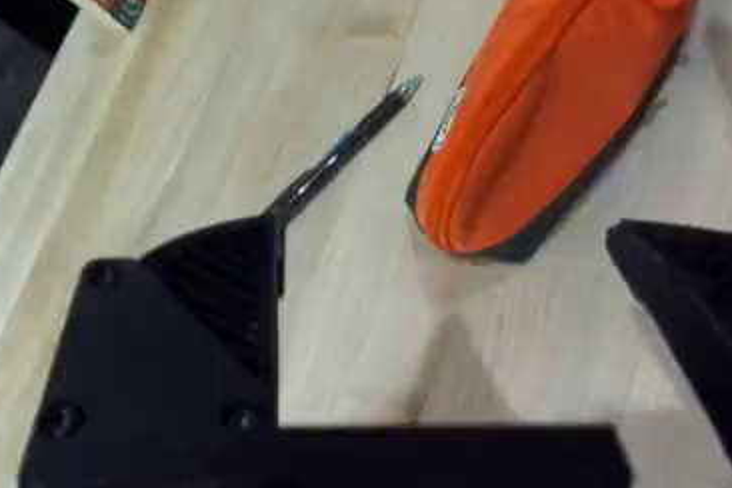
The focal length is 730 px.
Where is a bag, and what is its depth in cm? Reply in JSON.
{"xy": [559, 63], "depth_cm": 34.4}
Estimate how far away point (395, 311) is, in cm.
41.6
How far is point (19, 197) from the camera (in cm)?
59.2
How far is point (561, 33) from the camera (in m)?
0.341
